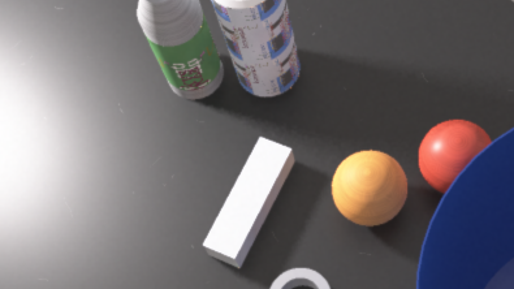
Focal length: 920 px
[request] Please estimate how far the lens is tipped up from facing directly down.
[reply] 28 deg
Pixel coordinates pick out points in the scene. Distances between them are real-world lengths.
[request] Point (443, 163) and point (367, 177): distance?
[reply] 0.057 metres
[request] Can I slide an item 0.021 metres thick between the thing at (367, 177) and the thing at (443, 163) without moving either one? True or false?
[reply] False
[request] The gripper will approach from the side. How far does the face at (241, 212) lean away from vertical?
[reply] 90 deg
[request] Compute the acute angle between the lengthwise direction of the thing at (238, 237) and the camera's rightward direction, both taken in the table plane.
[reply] 63 deg
